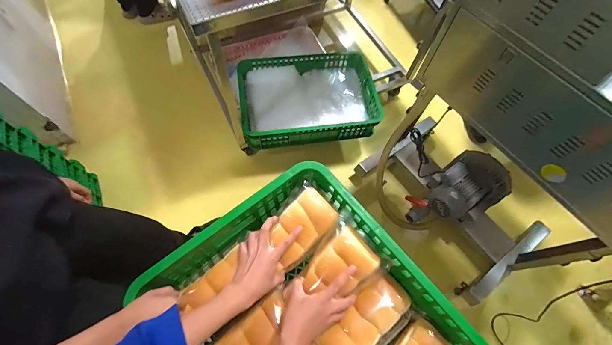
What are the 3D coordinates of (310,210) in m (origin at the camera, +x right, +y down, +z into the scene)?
(0.008, 0.075, 0.571)

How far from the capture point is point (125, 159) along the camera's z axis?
1.493 meters

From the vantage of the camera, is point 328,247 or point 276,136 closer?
point 328,247

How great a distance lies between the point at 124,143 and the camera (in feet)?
4.846

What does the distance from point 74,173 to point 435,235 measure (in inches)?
63.30

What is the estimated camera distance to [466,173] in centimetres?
118.1

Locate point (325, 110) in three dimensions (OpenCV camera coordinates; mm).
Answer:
(94, -299, 1378)

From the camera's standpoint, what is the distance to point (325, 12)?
1800 millimetres

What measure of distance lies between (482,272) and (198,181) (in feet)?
4.717

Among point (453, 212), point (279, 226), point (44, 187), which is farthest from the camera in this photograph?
point (453, 212)

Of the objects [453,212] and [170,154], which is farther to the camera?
[170,154]

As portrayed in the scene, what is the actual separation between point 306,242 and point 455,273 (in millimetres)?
1055

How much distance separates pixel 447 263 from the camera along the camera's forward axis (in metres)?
1.318

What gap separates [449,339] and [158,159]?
150.7 cm

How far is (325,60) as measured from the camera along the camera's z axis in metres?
1.422

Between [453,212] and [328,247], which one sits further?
[453,212]

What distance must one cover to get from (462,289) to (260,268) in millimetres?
1105

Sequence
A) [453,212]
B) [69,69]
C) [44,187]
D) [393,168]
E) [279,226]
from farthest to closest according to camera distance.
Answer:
[69,69]
[393,168]
[453,212]
[279,226]
[44,187]

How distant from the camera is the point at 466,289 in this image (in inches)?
48.03

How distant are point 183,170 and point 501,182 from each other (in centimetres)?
150.2

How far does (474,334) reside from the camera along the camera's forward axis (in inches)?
17.77

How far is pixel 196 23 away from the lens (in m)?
0.693

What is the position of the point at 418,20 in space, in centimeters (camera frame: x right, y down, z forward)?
(95.5, -128.8, 242.6)
